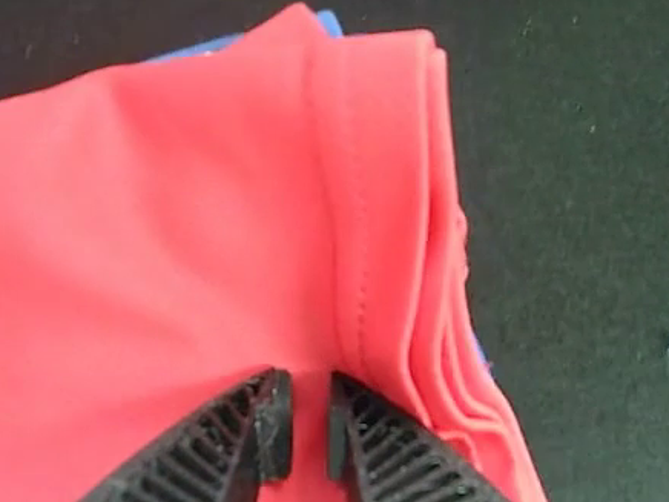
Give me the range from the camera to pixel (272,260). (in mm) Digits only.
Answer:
146
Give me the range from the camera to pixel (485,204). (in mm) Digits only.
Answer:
192
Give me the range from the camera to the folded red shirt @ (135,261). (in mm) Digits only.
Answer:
144
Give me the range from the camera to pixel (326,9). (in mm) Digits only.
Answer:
206
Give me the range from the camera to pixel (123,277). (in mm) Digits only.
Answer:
142
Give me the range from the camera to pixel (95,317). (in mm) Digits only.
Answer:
139
